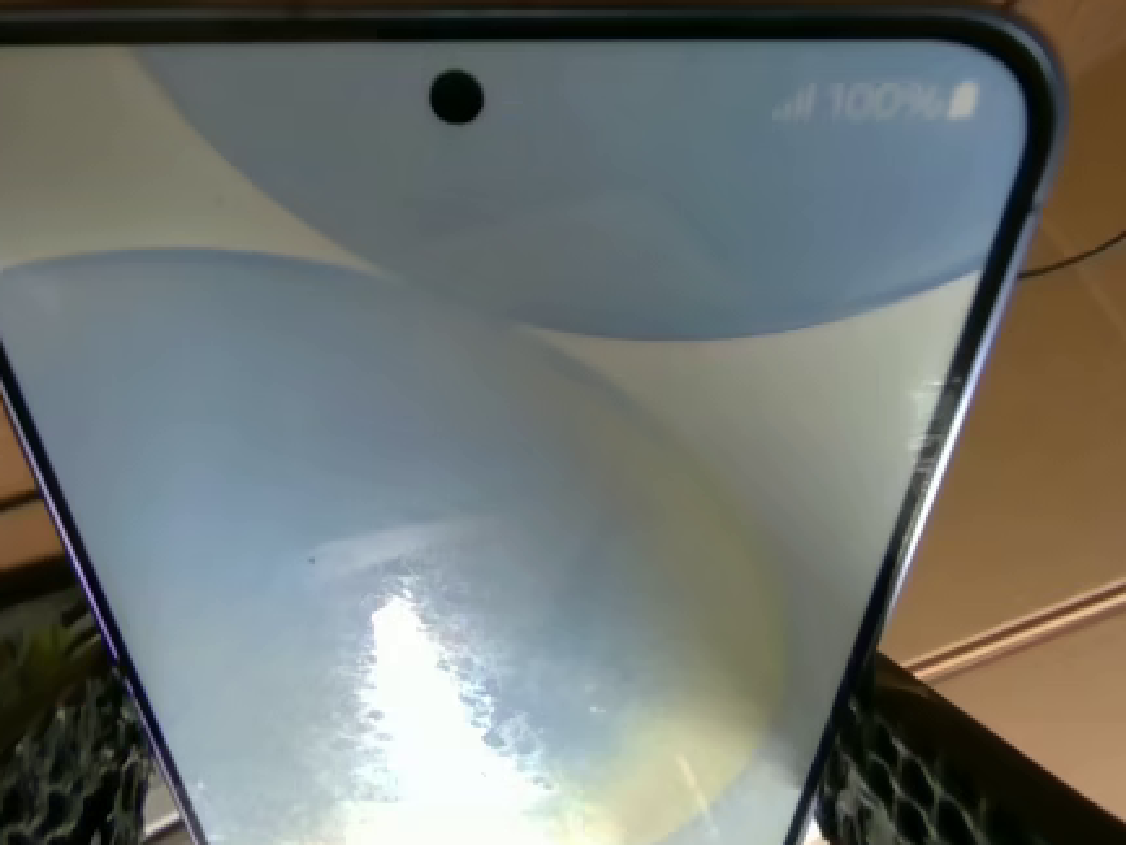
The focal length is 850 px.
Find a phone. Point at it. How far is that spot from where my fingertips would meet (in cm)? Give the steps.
Where the fingertips would meet: at (495, 685), depth ≈ 9.5 cm
Phone: at (482, 282), depth ≈ 6.3 cm
Forward = object depth - fingertip depth = 6.3 - 9.5 = -3.2 cm
Right of the fingertips ≈ -0.1 cm
Down from the fingertips ≈ -4.1 cm
Total distance = √(forward² + right² + down²) = √((-3.2)² + (-0.1)² + (-4.1)²) = 5.2 cm
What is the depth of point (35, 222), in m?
0.061
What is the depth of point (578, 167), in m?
0.058
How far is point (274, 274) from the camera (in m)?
0.062
